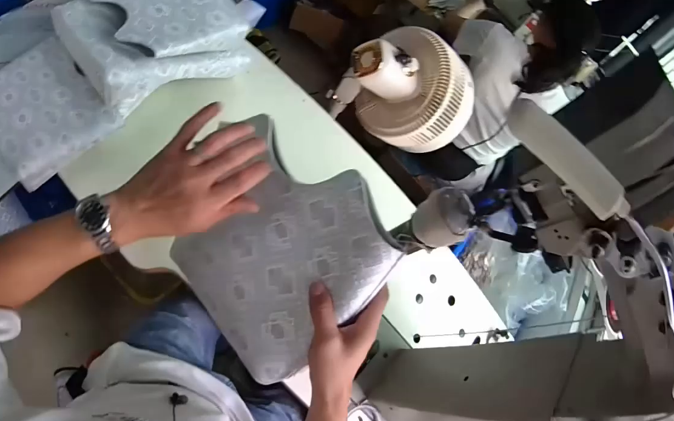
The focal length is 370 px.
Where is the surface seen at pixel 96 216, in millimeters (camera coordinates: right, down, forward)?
(-230, 2, 307)

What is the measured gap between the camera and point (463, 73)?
2.901 feet

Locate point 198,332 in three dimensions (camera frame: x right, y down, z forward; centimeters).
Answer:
(-26.1, 23.8, 65.9)

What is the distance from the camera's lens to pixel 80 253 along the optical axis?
30.8 cm

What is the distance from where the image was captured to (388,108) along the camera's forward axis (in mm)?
918

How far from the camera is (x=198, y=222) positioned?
34.6 centimetres

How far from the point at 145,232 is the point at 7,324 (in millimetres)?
172

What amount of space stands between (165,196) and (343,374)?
0.871 feet

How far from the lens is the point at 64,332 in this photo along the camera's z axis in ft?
3.568

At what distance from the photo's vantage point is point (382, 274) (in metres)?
0.397

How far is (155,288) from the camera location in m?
0.964

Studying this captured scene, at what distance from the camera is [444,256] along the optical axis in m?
0.912

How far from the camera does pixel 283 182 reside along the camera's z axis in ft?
1.474

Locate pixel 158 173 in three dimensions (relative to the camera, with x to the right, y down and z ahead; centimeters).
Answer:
(-17.1, -3.8, 33.3)
